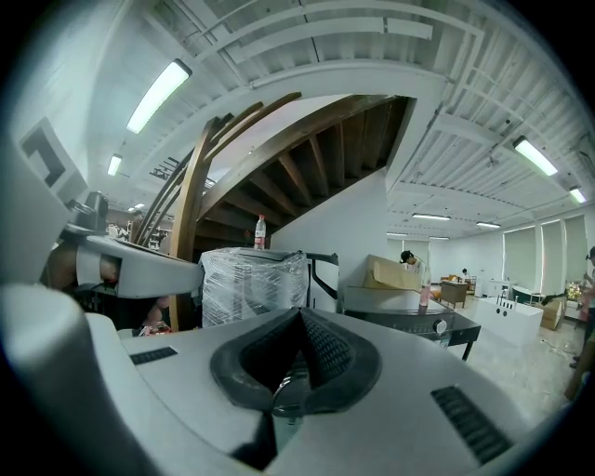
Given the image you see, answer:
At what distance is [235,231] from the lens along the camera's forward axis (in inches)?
66.20

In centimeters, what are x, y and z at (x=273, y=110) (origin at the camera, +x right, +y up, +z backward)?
(-21.7, 106.3, -90.0)

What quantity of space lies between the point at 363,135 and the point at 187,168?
1.684 meters

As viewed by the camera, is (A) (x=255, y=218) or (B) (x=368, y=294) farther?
(A) (x=255, y=218)

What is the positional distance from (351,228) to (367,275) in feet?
2.367

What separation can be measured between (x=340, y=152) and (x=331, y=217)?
3.153ft

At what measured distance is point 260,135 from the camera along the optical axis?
3.714 feet

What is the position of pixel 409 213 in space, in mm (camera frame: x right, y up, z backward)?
(3211, 783, -3497)

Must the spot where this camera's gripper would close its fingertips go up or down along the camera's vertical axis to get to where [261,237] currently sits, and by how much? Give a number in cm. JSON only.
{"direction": "up", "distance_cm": 6.8}

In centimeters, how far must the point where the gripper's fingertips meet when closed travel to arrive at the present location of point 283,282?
66.6

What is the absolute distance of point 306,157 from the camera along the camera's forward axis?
3.796ft

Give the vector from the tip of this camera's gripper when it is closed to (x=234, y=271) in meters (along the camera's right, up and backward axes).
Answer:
(-0.362, -0.128, -0.634)

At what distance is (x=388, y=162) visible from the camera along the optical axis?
5.630 ft

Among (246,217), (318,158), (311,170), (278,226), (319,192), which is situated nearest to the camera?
(318,158)

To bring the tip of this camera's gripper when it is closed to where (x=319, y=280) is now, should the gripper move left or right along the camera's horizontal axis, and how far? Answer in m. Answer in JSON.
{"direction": "right", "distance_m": 0.213}

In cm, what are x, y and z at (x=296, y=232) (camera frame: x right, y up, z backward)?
(-6.3, 10.7, -213.3)

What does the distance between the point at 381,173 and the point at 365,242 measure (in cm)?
114.1

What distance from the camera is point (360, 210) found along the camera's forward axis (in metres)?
1.961

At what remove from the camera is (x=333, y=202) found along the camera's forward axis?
204.0 centimetres

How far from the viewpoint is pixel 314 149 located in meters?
1.038

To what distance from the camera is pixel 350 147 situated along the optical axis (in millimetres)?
1296

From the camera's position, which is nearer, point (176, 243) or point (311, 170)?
point (176, 243)

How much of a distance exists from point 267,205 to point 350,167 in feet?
3.890

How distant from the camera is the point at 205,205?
1066 millimetres

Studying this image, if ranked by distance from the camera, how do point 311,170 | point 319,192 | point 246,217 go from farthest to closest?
point 319,192, point 246,217, point 311,170

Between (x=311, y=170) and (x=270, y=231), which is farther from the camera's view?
(x=270, y=231)

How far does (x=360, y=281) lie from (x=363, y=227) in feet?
2.565
